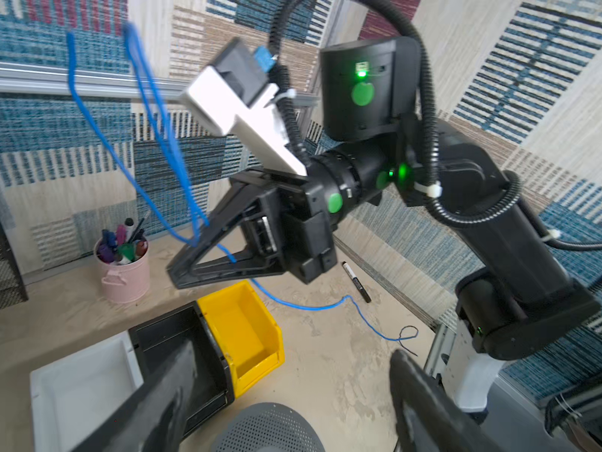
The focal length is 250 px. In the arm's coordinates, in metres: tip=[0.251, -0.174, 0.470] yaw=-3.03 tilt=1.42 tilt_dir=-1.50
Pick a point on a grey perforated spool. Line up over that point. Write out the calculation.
Grey perforated spool: pixel (266, 427)
Spot straight below the gripper: below the image
Gap right in the image: about 0.076 m
Gap up in the image: about 0.103 m
Image right, in the arm's axes = (cos(yaw), sin(yaw)) = (cos(-3.03), sin(-3.03)) = (-0.994, -0.111)
Image up, in the arm's axes = (-sin(yaw), cos(yaw)) = (0.111, -0.994)
Move = gap right * image right + gap up * image up = 0.076 * (-0.994, -0.111) + 0.103 * (0.111, -0.994) = (-0.064, -0.111) m
New position = tip + move = (0.251, -0.174) + (-0.064, -0.111) = (0.187, -0.285) m
Length of the move = sqrt((-0.064)^2 + (-0.111)^2) = 0.128 m
Lined up already (within 0.02 m)? 0.128 >= 0.02, so no
